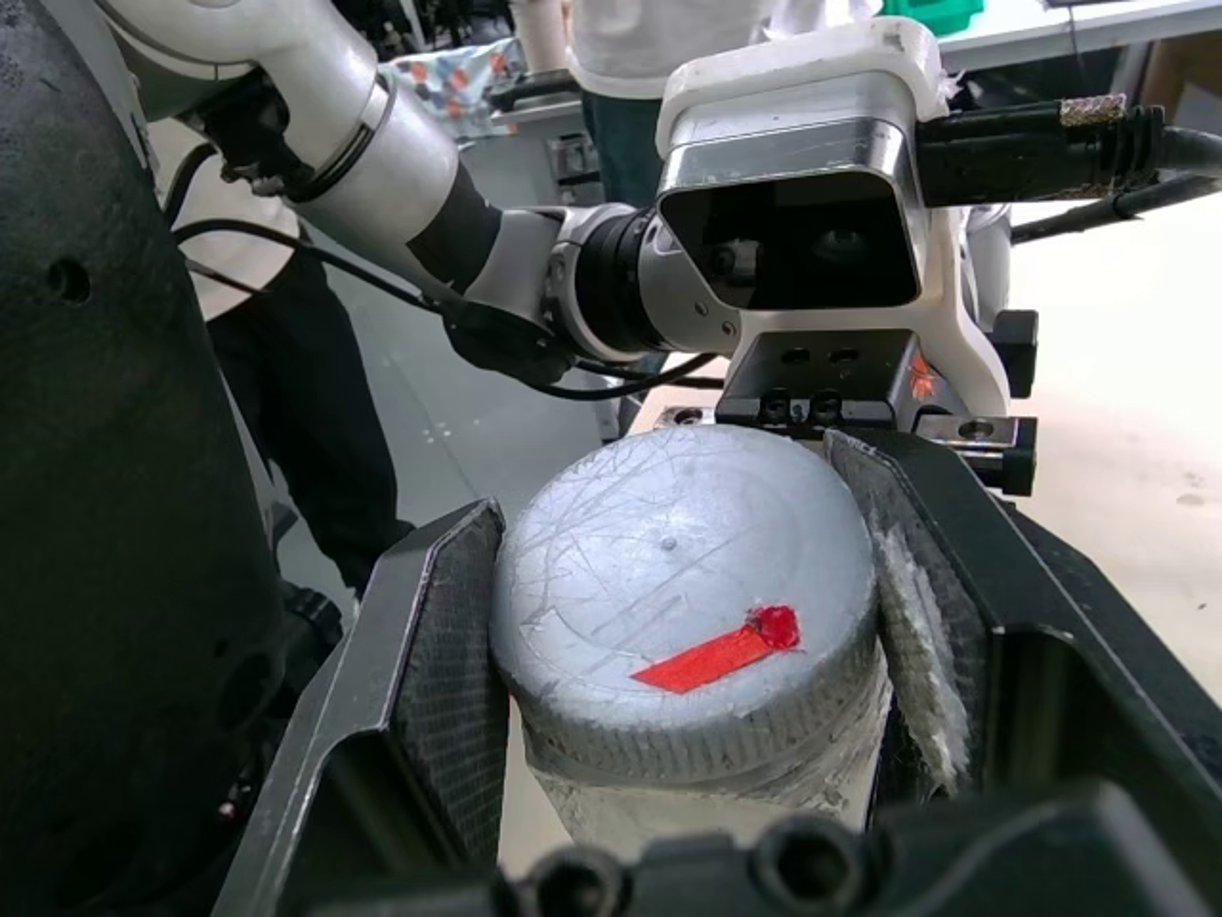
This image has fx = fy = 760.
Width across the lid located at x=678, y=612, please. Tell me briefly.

About 4.1 centimeters across.

